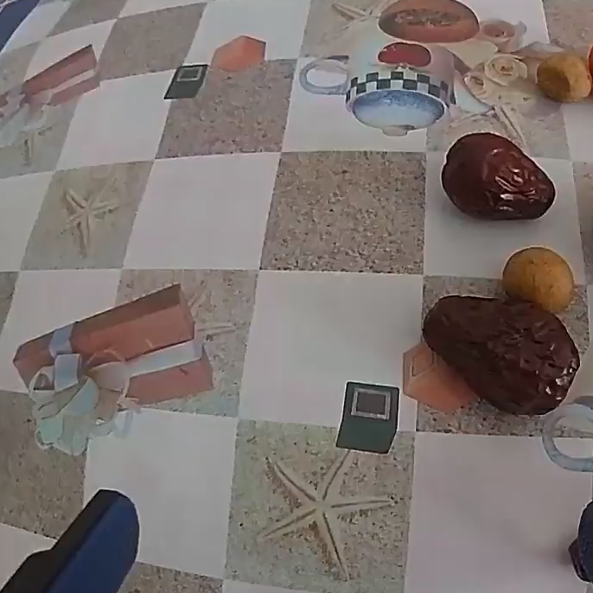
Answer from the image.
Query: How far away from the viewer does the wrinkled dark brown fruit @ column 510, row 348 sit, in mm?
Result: approx. 165 millimetres
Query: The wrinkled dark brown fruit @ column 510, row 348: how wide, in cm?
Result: approx. 3.4 centimetres
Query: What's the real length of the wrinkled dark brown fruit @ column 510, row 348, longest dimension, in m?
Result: approx. 0.055 metres
